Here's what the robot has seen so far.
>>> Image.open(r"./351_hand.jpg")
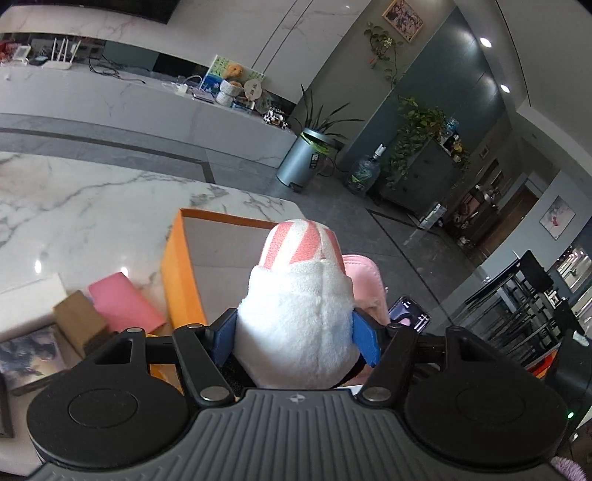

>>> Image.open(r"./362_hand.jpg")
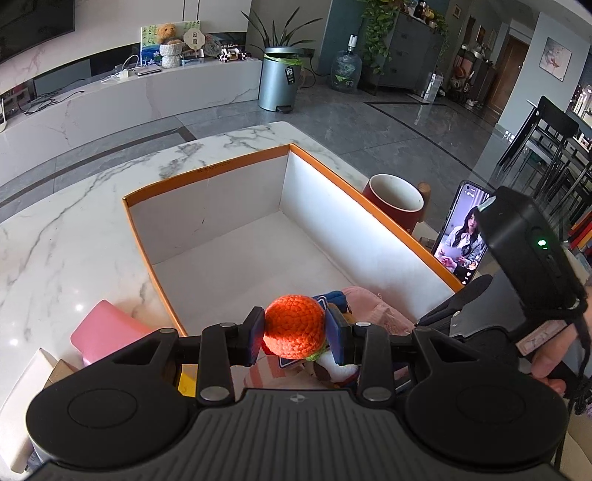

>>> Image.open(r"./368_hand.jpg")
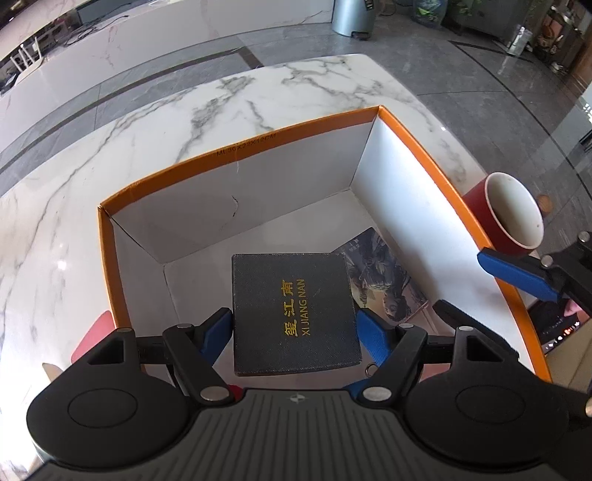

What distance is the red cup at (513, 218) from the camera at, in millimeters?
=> The red cup at (513, 218) sits about 221 mm away.
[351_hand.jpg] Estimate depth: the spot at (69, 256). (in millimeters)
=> Its depth is about 292 mm.
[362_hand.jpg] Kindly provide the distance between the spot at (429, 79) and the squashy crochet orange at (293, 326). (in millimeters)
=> Estimated: 3780 mm.
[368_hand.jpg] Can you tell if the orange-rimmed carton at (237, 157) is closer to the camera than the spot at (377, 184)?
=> Yes.
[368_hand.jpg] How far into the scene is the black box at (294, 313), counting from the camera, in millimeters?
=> Roughly 145 mm.
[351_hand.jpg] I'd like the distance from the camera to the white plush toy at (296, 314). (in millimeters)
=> Depth: 128 mm.
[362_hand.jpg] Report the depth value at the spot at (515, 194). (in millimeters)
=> Looks like 98 mm.
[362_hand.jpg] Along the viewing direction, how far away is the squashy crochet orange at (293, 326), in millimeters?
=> Approximately 139 mm.
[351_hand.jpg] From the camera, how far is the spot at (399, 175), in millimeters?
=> Close to 2645 mm.
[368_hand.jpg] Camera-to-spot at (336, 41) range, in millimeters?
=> I'd estimate 1182 mm.
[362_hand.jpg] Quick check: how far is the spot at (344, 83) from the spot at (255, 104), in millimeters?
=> Somewhere around 981 mm.
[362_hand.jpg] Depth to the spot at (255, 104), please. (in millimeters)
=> Estimated at 1702 mm.
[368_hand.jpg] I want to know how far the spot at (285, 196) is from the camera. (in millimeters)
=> The spot at (285, 196) sits about 237 mm away.
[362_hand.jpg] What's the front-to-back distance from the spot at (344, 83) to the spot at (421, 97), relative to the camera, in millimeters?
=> The spot at (421, 97) is 746 mm farther back.
